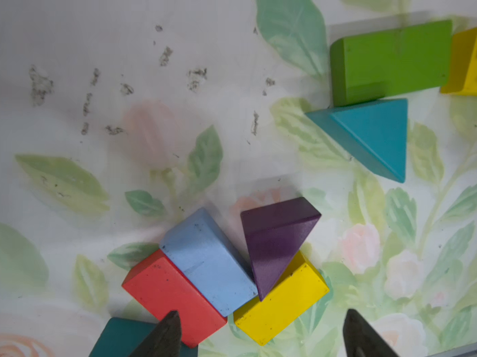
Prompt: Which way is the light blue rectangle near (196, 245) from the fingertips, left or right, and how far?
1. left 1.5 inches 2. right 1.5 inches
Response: 1

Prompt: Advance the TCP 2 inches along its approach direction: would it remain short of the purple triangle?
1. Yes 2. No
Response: 2

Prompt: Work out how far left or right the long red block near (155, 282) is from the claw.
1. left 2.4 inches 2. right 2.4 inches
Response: 1

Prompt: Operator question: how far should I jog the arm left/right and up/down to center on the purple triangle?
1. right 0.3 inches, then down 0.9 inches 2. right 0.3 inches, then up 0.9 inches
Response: 2

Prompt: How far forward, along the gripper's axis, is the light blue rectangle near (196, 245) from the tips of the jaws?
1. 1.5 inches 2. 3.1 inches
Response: 1

